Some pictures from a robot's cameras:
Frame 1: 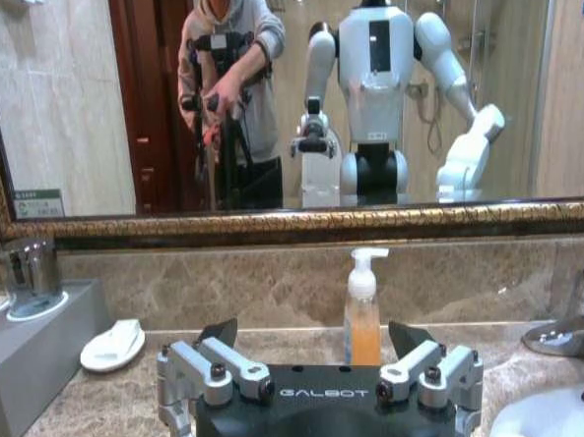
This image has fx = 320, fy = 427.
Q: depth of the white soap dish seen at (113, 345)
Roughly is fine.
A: About 45 centimeters.
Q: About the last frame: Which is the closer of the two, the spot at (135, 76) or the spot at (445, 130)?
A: The spot at (135, 76).
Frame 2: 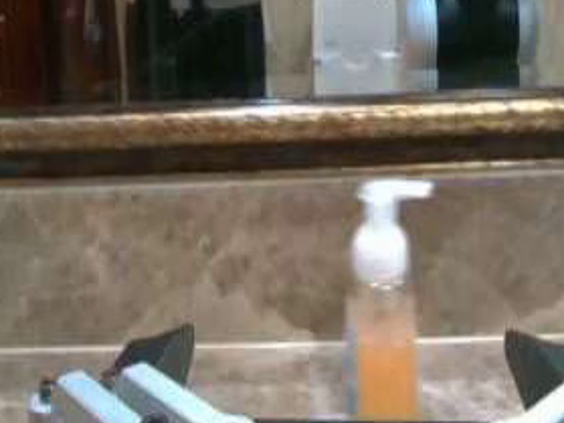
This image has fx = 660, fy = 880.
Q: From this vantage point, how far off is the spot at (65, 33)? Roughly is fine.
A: About 159 centimeters.
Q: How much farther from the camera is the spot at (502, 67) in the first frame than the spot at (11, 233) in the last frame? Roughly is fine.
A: 147 centimeters.
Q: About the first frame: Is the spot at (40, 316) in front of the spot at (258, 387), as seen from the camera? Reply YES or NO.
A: NO.
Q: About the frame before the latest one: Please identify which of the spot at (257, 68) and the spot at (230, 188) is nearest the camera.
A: The spot at (257, 68).
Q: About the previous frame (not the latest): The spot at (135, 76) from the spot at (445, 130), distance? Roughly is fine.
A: About 188 centimeters.
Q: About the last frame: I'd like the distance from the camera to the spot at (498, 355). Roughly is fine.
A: About 48 centimeters.
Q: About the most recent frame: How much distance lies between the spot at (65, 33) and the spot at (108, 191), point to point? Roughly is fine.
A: About 120 centimeters.
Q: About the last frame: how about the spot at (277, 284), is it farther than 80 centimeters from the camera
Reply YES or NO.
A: NO.
